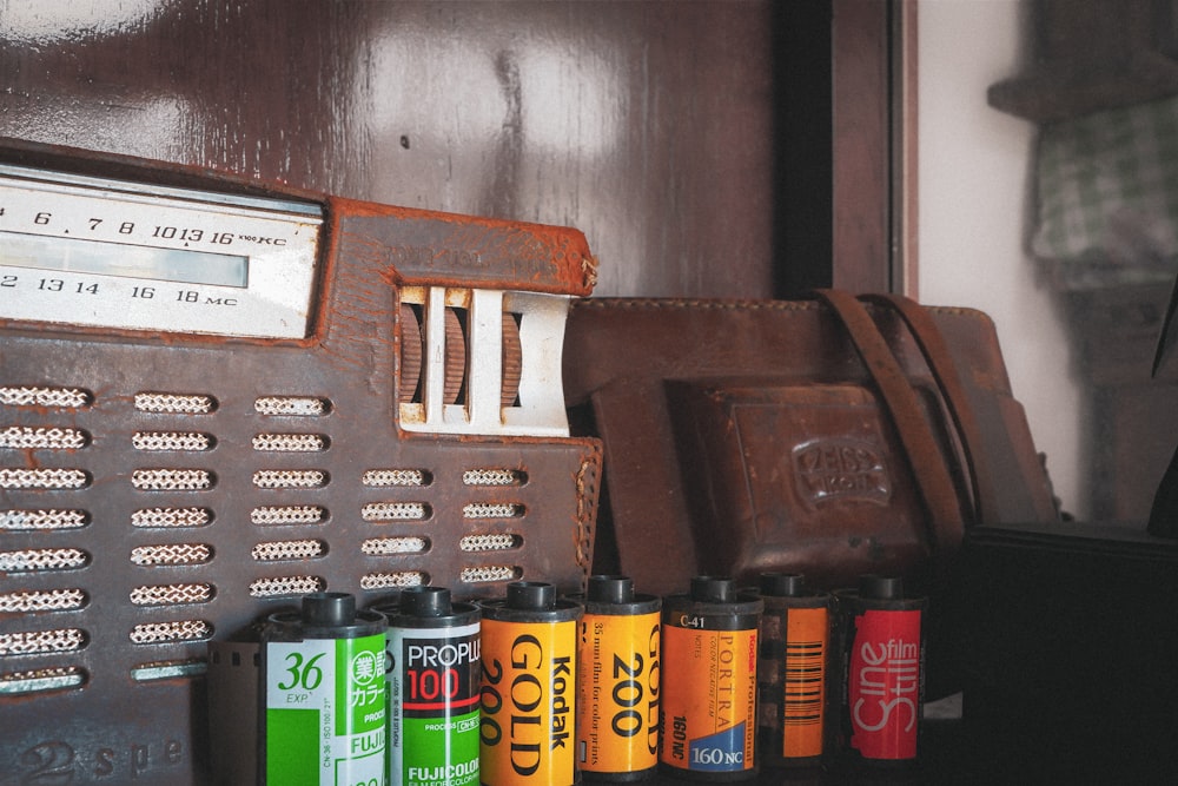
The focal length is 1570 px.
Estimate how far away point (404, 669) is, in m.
0.370
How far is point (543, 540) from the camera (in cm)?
41.5
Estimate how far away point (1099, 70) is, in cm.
61.6
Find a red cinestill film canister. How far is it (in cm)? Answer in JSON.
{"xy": [880, 672], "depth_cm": 41.4}
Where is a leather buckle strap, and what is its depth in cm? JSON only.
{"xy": [905, 420], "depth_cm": 48.6}
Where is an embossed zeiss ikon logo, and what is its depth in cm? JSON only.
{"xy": [841, 471], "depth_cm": 47.4}
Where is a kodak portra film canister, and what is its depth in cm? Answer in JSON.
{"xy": [792, 669], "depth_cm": 41.1}
